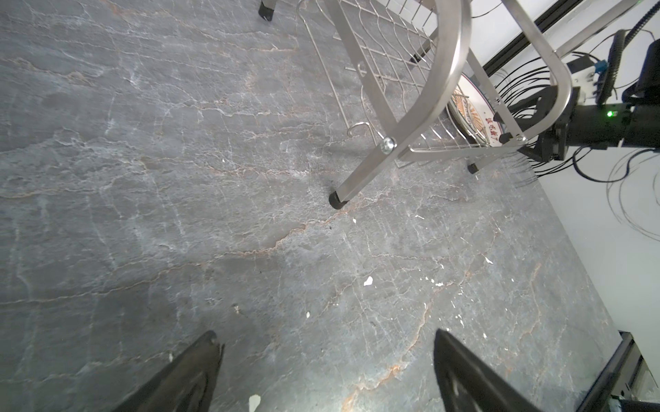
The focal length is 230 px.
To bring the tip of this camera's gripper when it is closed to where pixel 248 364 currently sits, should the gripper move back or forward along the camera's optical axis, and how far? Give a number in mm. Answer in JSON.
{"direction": "forward", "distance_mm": 45}

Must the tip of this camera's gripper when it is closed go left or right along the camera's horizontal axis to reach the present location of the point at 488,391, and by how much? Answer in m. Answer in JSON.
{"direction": "right", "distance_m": 0.045}

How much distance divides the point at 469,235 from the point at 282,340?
0.940 ft

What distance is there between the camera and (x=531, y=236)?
0.430 metres

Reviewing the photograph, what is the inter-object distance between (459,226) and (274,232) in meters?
0.262

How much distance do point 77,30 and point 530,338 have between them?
0.540m

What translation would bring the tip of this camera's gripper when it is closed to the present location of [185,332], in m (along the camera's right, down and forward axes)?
(-0.080, 0.014, 0.036)

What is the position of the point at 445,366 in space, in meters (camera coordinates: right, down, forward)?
(0.043, 0.054, 0.084)

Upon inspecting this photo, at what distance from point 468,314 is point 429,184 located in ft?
0.509

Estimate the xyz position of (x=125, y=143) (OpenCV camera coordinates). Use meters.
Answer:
(-0.131, -0.039, 0.149)

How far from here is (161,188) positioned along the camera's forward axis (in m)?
0.150

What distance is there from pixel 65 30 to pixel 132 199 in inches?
4.89

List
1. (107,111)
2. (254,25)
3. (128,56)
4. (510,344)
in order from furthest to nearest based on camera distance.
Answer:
(510,344) → (254,25) → (128,56) → (107,111)

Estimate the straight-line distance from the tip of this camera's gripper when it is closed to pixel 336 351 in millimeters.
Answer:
89

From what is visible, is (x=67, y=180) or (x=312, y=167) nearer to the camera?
(x=67, y=180)

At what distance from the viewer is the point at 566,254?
49.1cm

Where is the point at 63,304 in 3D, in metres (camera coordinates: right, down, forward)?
(-0.127, 0.043, 0.111)

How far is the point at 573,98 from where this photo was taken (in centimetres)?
34.1

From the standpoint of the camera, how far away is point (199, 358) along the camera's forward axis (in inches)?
3.09

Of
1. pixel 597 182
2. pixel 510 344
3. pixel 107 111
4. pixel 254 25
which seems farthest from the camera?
pixel 597 182

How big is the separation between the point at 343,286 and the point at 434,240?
14.6 centimetres

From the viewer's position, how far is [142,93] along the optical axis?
0.166 m

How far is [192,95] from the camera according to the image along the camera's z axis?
0.186 meters

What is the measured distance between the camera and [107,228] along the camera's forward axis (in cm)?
12.9

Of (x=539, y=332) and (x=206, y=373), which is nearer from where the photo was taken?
(x=206, y=373)

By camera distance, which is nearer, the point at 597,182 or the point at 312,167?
the point at 312,167

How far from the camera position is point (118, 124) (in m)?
0.151
